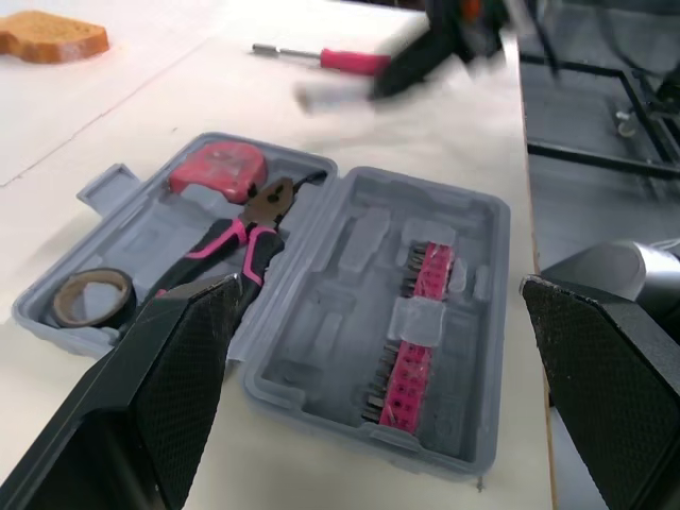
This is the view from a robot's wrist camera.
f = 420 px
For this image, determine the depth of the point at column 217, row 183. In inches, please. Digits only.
11.5
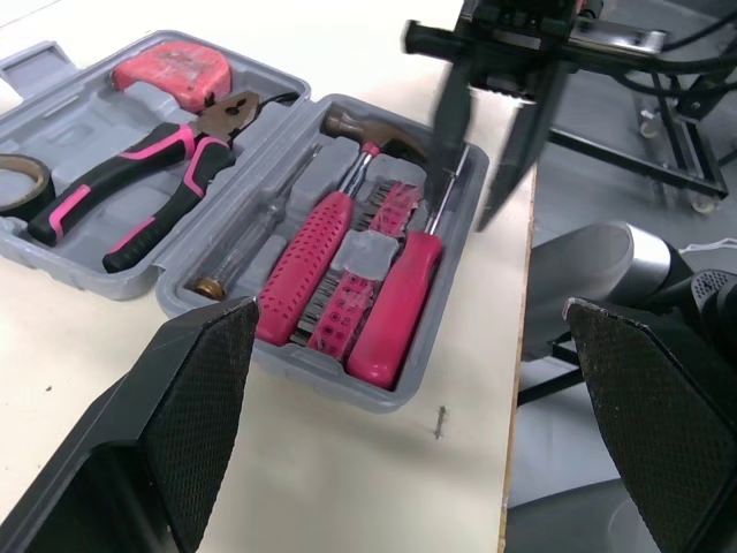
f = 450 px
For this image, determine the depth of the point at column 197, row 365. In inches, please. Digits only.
2.7
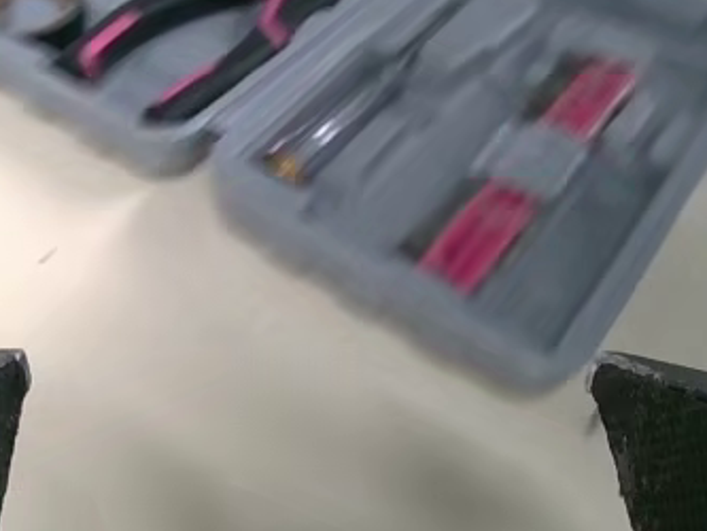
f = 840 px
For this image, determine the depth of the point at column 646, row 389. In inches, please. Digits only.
3.8
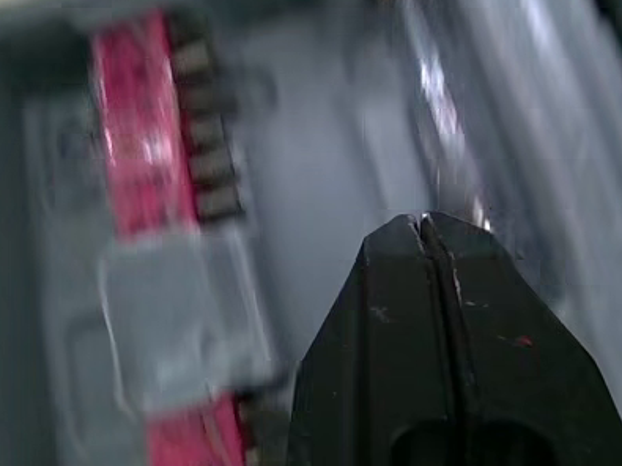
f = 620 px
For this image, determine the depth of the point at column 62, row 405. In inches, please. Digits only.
5.0
